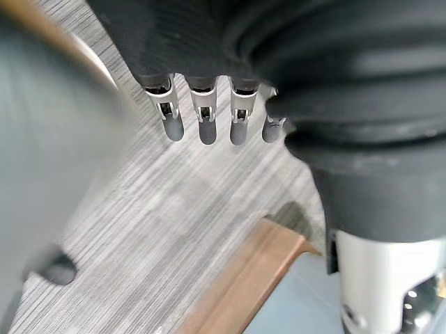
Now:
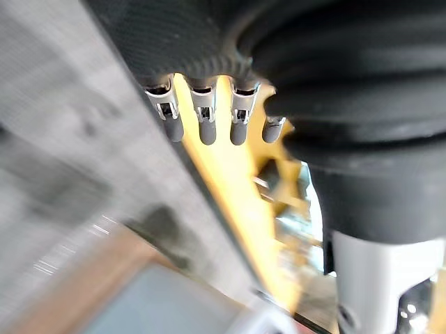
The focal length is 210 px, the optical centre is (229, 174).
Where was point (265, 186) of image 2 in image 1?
hidden
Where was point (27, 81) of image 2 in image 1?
hidden
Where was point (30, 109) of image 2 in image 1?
hidden
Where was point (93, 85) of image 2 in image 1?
hidden
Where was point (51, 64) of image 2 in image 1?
hidden
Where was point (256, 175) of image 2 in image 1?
hidden
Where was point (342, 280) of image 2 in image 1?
on the gripper
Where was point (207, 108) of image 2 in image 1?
on the gripper
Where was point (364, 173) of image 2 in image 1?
on the gripper
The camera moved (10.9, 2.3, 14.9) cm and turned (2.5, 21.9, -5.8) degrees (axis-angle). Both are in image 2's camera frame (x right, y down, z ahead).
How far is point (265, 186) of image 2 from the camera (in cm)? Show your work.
Match in image 1: hidden, so can't triangulate
Depth by eye ≈ 62.7 cm
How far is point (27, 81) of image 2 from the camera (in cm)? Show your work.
Match in image 1: hidden, so can't triangulate
Depth by eye ≈ 40.8 cm
